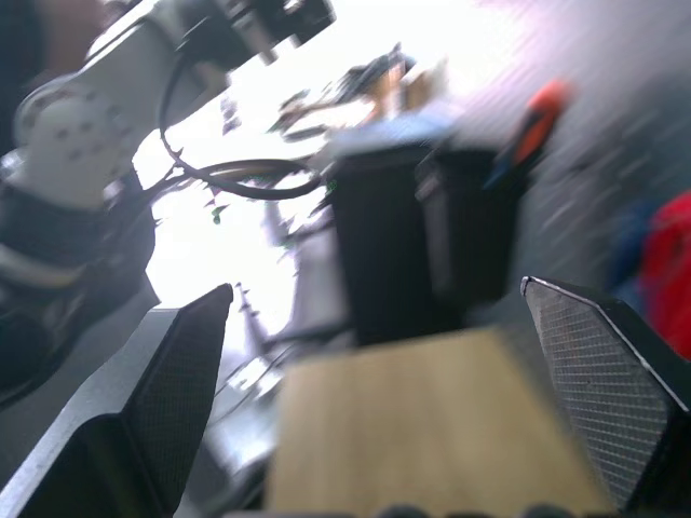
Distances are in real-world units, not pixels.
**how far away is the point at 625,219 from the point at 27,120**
about 34.7 cm

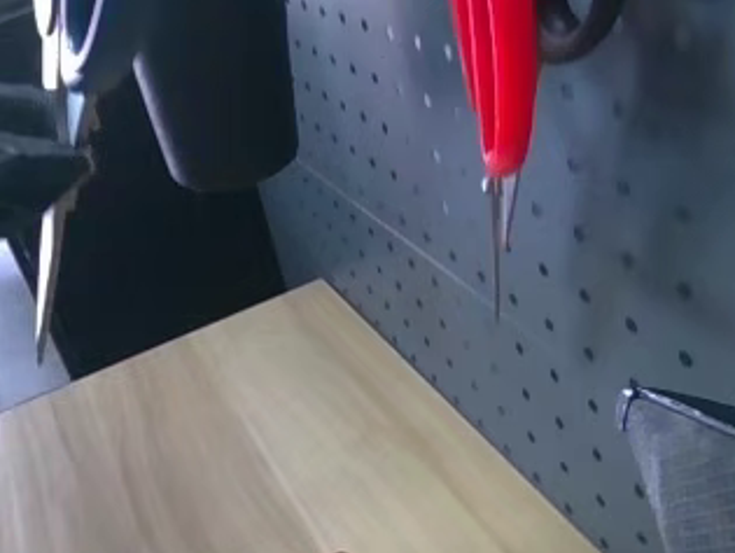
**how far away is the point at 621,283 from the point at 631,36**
about 8.1 cm

